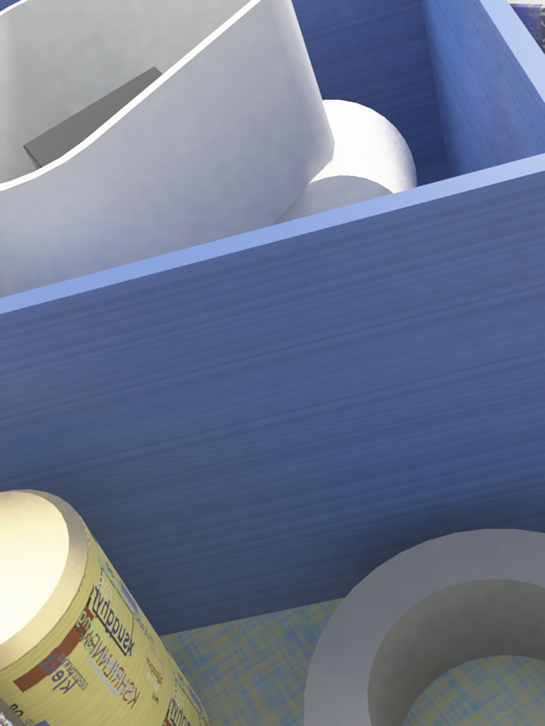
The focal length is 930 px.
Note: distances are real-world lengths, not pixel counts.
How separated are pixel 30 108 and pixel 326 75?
0.171 m

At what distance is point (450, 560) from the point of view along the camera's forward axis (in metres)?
0.310

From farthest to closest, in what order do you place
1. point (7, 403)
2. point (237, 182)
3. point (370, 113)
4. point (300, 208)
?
point (370, 113) > point (300, 208) > point (237, 182) > point (7, 403)

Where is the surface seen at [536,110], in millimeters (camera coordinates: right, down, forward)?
(81, -78, 285)

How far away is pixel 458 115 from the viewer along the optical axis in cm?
47.0

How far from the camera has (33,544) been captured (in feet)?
0.863

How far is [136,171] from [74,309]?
0.207 feet

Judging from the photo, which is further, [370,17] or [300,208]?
[370,17]

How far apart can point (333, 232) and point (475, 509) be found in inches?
5.24

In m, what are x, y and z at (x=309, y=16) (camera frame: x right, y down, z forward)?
(0.020, -0.190, 0.508)

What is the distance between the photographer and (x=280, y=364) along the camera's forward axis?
28.5 cm

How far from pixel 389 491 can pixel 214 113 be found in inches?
5.81

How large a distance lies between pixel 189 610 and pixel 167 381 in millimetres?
122

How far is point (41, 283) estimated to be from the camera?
30.8 cm

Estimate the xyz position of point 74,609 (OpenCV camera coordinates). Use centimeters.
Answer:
(-5.4, 6.7, 25.1)

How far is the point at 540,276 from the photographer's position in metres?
0.269

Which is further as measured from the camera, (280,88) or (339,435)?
(280,88)

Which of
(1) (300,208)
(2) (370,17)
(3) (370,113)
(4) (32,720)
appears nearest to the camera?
(4) (32,720)

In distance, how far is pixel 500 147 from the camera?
0.366 meters

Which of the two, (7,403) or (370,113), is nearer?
(7,403)

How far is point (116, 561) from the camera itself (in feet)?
1.127

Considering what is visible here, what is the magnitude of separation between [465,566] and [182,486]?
9.9cm

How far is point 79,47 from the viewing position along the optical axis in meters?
0.461
